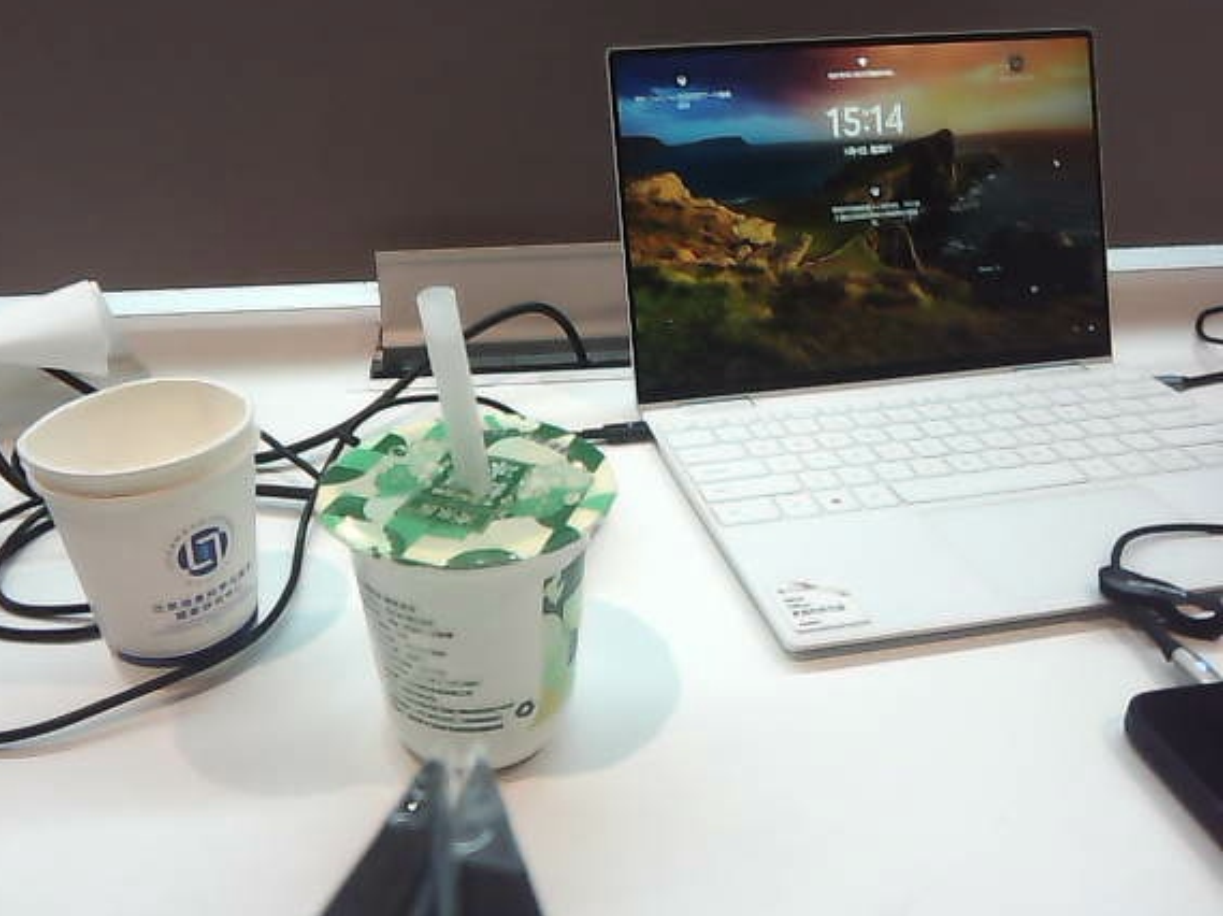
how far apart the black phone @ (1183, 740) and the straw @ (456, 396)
about 0.253 m
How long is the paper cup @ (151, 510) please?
about 0.101 m
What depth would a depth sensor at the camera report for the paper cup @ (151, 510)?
about 0.319 m
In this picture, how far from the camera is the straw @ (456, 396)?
about 0.279 m
